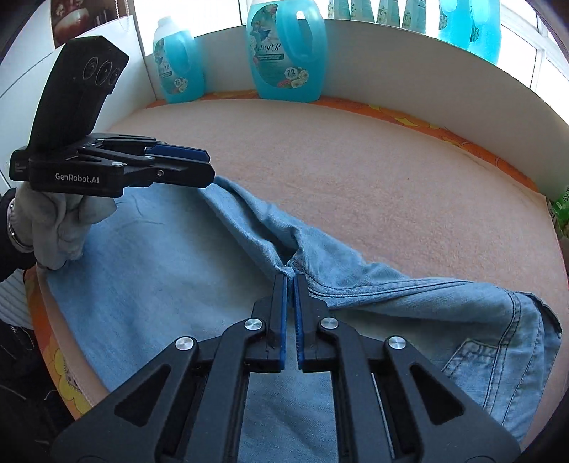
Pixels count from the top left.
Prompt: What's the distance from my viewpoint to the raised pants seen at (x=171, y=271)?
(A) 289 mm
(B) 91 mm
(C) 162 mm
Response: (C)

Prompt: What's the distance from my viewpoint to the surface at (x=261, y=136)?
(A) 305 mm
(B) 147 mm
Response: (A)

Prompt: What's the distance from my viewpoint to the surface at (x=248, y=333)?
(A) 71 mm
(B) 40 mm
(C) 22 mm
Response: (A)

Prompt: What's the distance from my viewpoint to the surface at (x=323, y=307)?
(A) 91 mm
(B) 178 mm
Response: (A)

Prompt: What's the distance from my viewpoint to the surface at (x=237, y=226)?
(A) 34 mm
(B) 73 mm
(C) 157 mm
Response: (C)

